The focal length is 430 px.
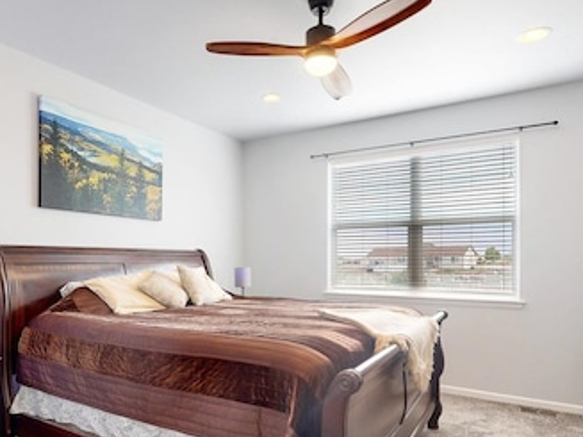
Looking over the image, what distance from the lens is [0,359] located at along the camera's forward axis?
2240 mm

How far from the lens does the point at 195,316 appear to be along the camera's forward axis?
8.40ft

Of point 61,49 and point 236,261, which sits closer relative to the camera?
point 61,49

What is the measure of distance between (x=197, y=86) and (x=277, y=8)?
1.29 m

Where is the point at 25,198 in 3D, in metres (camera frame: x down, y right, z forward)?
(-0.13, -1.90, 2.93)

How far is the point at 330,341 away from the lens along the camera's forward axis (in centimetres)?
181

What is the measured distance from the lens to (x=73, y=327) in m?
2.26

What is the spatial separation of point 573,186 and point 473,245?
0.87 meters

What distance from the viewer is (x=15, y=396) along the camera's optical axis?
2.40 m

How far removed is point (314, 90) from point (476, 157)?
163cm

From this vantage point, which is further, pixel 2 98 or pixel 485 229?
pixel 485 229

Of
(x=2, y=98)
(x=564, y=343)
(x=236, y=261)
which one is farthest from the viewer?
(x=236, y=261)

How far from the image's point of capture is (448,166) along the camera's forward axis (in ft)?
14.1

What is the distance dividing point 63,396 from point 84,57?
7.59ft

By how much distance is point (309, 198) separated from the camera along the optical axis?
4.87 meters

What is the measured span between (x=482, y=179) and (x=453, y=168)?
27 centimetres

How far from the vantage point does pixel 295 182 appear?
195 inches

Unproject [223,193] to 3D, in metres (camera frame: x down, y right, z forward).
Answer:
(-0.27, -0.81, 5.01)

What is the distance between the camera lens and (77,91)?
335 centimetres

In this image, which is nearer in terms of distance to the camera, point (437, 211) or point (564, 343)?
point (564, 343)

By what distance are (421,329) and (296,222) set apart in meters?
2.63

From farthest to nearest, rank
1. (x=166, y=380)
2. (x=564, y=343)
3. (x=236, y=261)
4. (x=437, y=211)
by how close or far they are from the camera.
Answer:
(x=236, y=261) > (x=437, y=211) > (x=564, y=343) > (x=166, y=380)

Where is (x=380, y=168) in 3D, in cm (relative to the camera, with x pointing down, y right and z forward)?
(-48, 88, 463)
